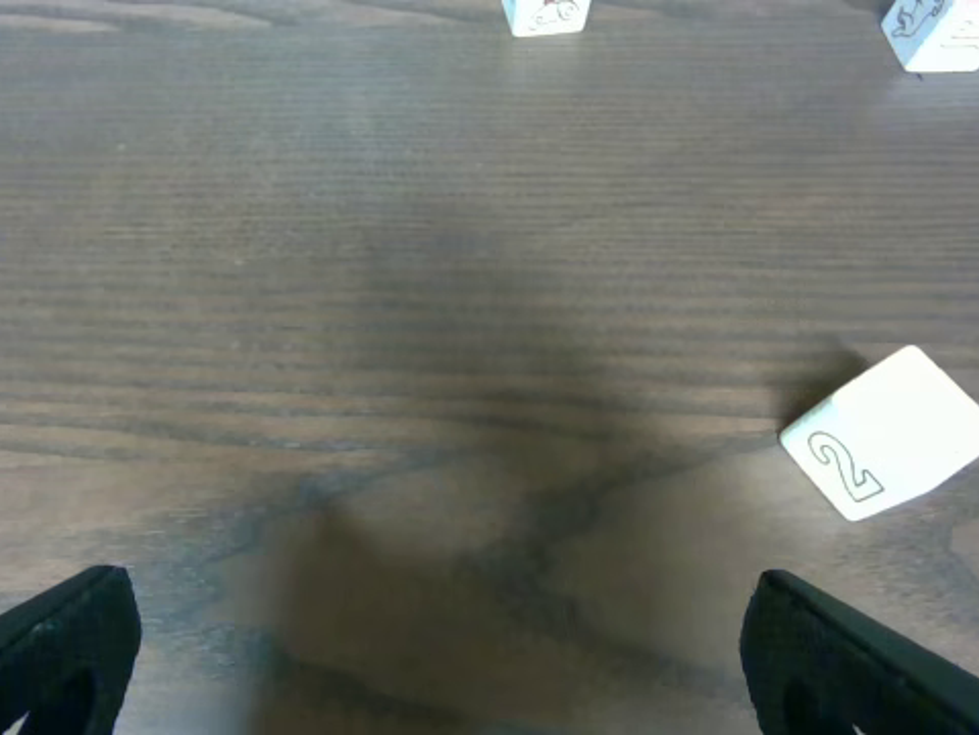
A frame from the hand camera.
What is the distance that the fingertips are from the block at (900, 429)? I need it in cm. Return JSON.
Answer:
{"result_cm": 13.4}
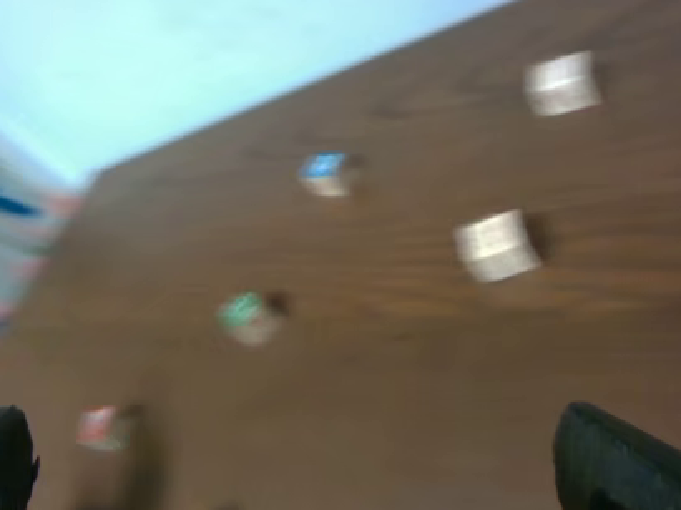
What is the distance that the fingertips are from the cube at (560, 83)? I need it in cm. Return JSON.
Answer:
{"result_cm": 38.1}
